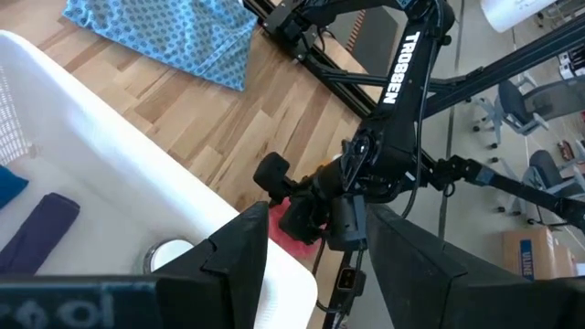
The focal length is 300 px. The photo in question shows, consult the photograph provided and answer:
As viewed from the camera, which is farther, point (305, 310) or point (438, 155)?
point (438, 155)

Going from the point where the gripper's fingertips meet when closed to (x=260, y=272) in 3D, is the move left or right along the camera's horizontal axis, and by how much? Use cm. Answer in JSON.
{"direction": "left", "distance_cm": 2.1}

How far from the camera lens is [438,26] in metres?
0.37

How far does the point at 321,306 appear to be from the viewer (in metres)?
0.55

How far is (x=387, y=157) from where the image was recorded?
374 mm

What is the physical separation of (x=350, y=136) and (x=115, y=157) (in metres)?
0.58

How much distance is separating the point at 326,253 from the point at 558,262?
3.02 meters

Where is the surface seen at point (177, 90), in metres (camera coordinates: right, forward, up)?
(-0.211, 0.532, 0.139)

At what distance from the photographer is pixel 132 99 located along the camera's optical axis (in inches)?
18.95

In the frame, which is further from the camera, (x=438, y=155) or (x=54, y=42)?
(x=438, y=155)

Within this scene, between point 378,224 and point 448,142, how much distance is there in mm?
3388

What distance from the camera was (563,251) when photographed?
2.68 meters

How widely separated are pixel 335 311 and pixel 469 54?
422.7cm

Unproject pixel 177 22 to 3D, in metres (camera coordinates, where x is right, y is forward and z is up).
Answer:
(-0.215, 0.541, 0.267)

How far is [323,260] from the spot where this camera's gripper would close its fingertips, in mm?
517

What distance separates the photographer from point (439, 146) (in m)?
2.94

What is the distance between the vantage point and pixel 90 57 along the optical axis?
1.520 feet

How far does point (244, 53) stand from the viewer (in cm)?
60.6

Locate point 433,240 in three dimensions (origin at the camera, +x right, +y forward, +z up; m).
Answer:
(0.036, 0.077, -0.019)

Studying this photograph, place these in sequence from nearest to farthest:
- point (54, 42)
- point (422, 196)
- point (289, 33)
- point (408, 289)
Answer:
point (408, 289), point (54, 42), point (289, 33), point (422, 196)

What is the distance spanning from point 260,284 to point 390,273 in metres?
0.04

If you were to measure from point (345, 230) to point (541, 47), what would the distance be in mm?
518

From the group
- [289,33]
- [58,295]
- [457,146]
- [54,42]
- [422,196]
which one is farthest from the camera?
[457,146]

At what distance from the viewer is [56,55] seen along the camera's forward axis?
1.433ft

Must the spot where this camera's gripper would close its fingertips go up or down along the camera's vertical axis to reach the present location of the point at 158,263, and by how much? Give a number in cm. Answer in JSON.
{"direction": "down", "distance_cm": 8.8}

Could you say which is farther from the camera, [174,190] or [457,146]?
[457,146]

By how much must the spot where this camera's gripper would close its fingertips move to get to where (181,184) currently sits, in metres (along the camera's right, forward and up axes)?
(-0.118, 0.173, 0.003)
